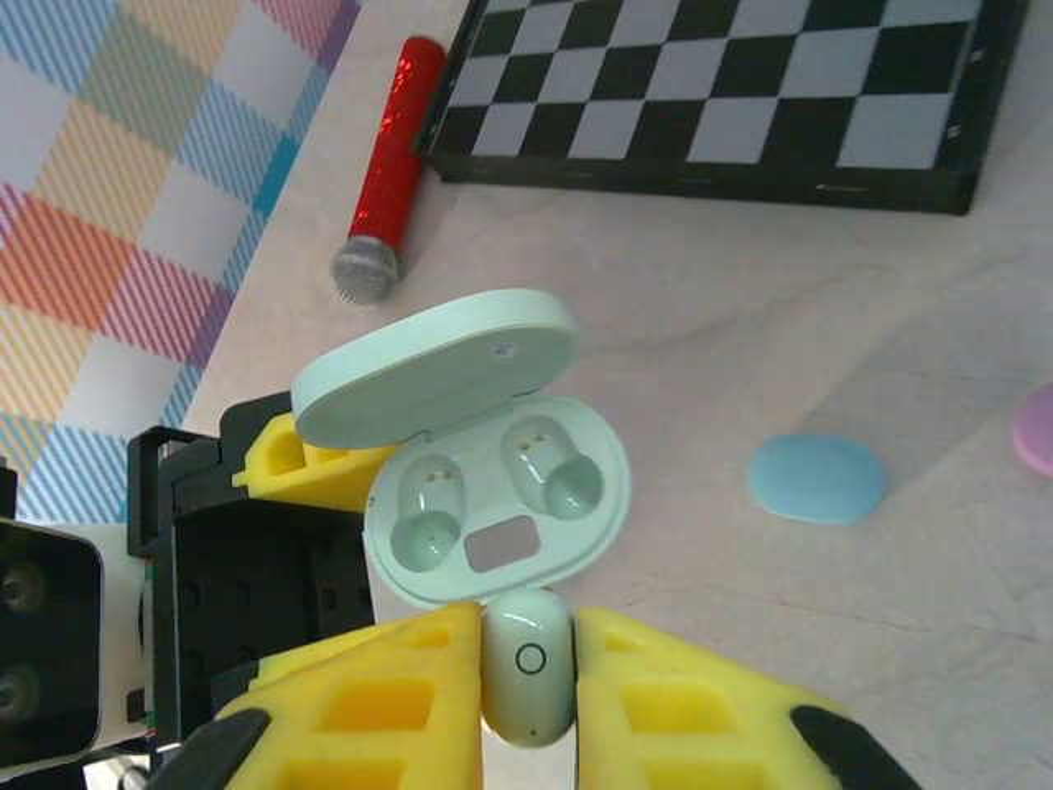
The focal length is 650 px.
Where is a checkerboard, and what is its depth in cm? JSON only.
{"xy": [816, 97], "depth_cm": 33.7}
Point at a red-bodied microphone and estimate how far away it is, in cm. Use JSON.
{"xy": [367, 275], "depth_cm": 47.6}
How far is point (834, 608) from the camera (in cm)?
30.5
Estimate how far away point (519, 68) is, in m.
0.451
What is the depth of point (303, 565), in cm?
18.8
